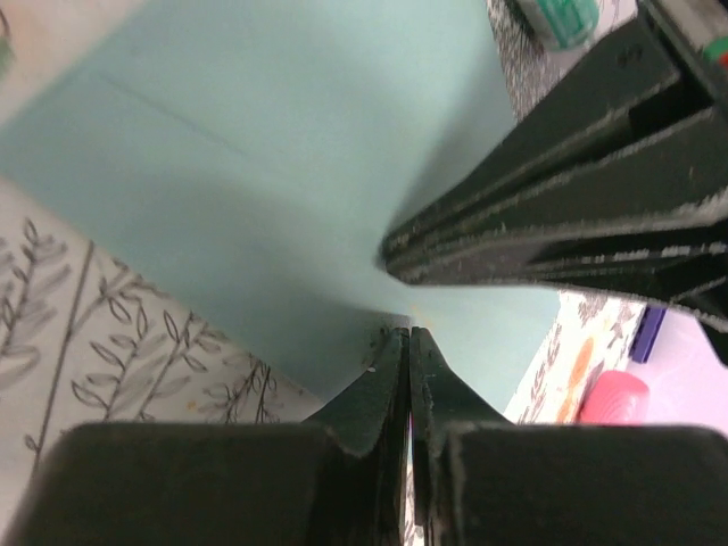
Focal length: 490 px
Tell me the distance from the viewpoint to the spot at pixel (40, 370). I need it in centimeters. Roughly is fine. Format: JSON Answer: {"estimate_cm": 8}
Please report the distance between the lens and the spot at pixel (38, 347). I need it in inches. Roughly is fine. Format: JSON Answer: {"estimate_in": 3}
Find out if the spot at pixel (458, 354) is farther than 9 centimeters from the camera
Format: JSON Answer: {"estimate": true}
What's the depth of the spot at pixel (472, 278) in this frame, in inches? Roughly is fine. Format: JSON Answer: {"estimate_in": 5}
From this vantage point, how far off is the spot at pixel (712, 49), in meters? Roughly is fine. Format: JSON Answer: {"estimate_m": 0.10}
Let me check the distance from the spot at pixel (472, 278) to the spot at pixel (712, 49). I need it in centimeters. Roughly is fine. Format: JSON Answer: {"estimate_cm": 7}
